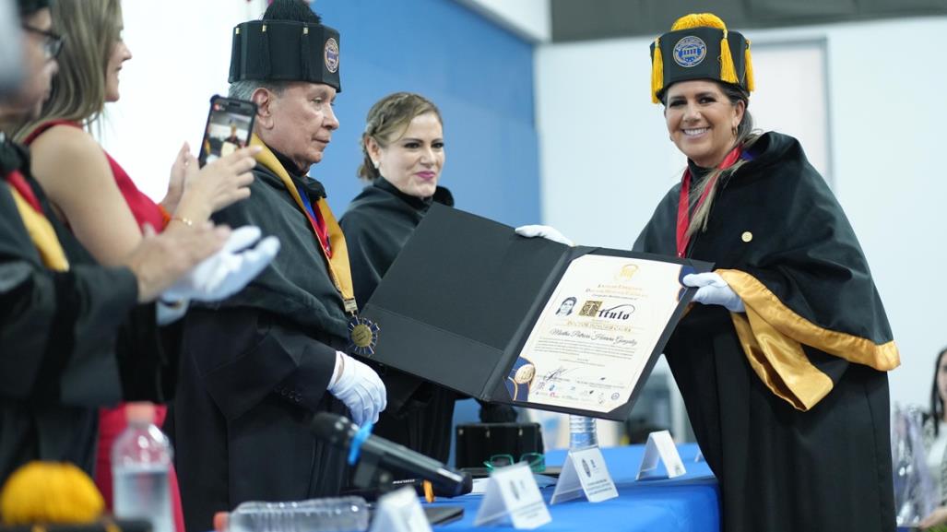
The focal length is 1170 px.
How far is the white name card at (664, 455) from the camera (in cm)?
343.8
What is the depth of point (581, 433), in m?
3.859
